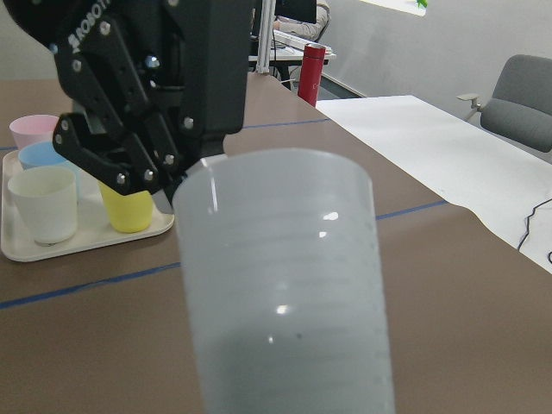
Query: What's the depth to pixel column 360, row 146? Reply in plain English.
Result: Pixel column 360, row 146 has a depth from the camera of 920 millimeters.
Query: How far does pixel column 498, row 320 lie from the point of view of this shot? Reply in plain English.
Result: Relative to the camera, pixel column 498, row 320 sits at a depth of 512 millimeters.
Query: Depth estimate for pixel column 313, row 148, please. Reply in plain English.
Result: The distance from the camera to pixel column 313, row 148 is 880 millimeters.
